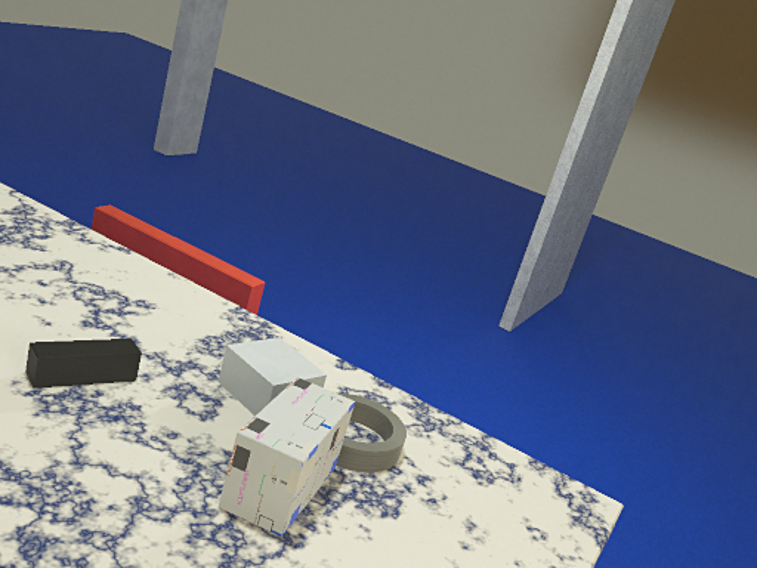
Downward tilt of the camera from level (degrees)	20°
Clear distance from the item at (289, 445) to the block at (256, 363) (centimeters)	3.4cm
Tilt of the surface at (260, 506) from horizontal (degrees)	90°
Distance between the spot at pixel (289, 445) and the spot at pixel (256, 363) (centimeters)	19.0cm
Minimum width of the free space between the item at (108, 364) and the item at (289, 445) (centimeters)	16.0cm
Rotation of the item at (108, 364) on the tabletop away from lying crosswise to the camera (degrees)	35°
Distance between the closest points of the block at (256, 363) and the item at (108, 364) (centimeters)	8.5cm
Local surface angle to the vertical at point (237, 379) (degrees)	0°
